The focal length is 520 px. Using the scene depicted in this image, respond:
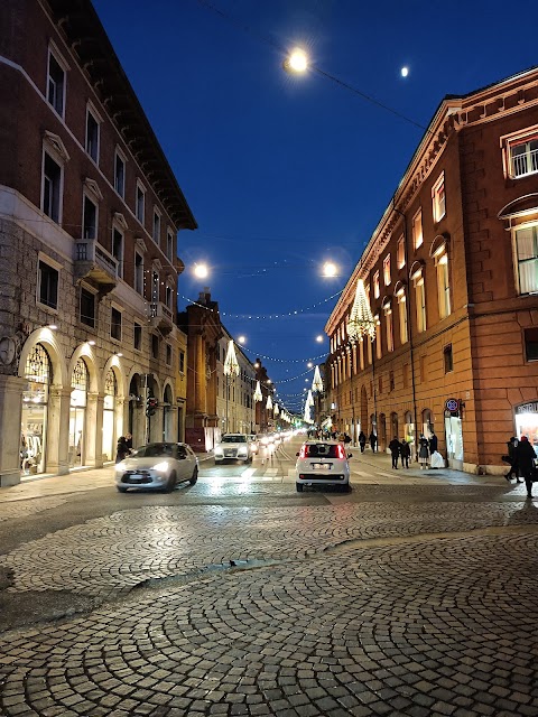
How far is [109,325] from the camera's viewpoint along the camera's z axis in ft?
82.4

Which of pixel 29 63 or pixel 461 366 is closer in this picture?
pixel 29 63

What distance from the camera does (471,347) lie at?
68.5ft

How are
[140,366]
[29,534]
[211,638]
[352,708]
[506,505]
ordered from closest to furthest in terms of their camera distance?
1. [352,708]
2. [211,638]
3. [29,534]
4. [506,505]
5. [140,366]

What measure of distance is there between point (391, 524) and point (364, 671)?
6.48 metres

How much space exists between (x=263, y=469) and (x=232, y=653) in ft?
65.6

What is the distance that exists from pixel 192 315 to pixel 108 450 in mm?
23266

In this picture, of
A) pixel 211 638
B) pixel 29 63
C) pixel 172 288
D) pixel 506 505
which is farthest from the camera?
pixel 172 288

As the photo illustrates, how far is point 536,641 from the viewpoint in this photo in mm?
4406

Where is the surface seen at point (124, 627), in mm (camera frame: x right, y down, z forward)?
(-1326, 2482, 4820)

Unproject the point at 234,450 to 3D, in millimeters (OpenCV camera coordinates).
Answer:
(-1804, 4880, 27625)

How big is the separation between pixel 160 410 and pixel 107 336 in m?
11.7

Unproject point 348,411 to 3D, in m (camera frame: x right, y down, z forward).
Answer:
(8.36, 5.64, 55.41)

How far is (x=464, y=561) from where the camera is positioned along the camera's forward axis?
709cm

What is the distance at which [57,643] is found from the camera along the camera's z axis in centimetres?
446

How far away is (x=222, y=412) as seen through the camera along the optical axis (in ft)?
197

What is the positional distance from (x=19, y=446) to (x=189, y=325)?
3034 centimetres

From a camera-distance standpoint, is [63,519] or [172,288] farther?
[172,288]

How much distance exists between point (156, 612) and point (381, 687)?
2505 millimetres

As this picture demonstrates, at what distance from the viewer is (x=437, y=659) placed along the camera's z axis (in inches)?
161

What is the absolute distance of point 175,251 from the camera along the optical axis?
40781 millimetres

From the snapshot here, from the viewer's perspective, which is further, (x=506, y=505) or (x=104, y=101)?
(x=104, y=101)

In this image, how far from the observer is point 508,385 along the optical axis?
66.5ft
